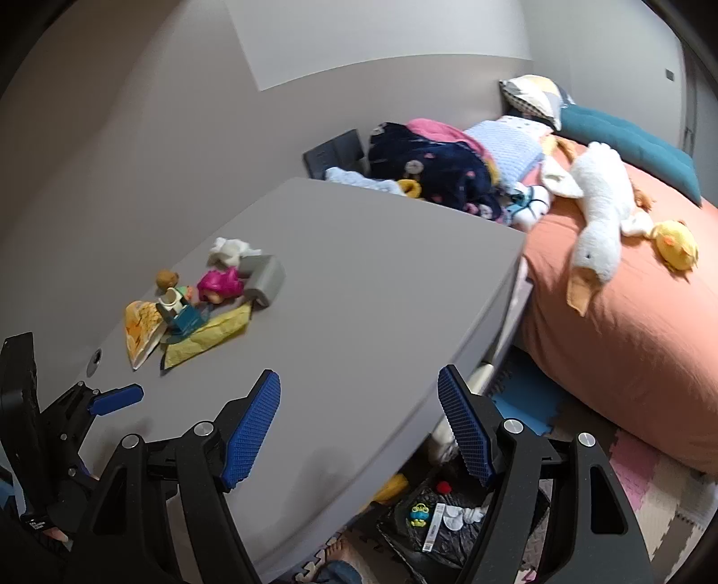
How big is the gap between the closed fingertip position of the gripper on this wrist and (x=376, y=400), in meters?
0.09

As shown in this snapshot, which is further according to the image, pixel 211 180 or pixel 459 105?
pixel 459 105

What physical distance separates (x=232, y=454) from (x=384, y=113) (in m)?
0.81

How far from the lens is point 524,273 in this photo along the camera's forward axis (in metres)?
0.59

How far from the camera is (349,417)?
201mm

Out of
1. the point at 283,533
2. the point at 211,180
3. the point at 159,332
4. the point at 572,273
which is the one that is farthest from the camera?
the point at 572,273

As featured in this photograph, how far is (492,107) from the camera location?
3.432 feet

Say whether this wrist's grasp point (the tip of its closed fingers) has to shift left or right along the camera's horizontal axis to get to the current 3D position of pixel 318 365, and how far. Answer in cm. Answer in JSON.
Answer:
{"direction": "left", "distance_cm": 3.6}

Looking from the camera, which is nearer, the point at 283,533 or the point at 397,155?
the point at 283,533

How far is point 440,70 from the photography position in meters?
0.70

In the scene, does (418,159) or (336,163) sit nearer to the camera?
(418,159)

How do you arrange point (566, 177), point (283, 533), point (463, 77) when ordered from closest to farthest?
point (283, 533)
point (566, 177)
point (463, 77)

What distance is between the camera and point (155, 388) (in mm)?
262

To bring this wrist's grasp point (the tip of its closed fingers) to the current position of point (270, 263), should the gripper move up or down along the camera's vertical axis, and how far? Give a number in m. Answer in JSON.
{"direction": "up", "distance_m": 0.081}

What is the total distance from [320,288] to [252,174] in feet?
1.16

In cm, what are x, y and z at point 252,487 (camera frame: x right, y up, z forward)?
(-8.5, -14.9, 17.4)

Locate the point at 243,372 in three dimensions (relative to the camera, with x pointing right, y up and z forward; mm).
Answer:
(-113, -70, 251)

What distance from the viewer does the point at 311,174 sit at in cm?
58.2

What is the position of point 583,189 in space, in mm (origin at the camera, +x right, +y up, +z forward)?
(704, 350, 591)

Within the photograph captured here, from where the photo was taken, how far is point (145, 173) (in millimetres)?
333

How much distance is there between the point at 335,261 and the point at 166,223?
0.35 m

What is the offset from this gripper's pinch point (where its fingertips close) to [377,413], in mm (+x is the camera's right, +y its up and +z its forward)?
(14, -48, 68)

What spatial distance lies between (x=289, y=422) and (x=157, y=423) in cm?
17.6

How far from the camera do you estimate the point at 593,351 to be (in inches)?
20.99

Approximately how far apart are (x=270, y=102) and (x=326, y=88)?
15.0 centimetres

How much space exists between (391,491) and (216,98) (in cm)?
105.3

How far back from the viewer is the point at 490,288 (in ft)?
0.80
